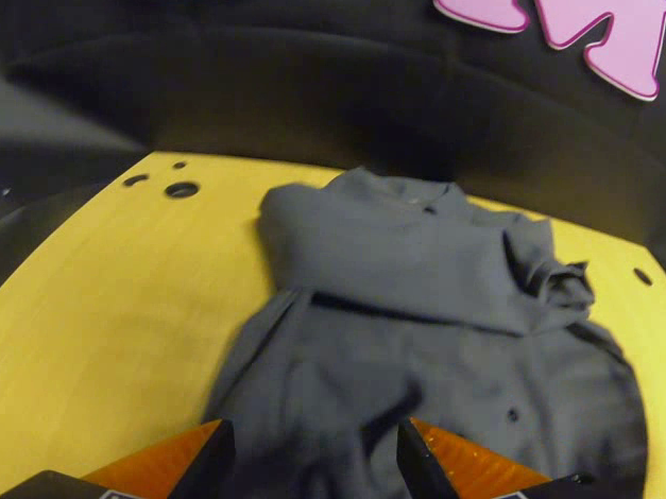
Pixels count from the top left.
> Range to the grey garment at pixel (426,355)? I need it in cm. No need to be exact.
24 cm.
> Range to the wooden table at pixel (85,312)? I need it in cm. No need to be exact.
25 cm.
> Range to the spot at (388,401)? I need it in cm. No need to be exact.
21 cm.
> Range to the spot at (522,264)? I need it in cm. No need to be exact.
32 cm.
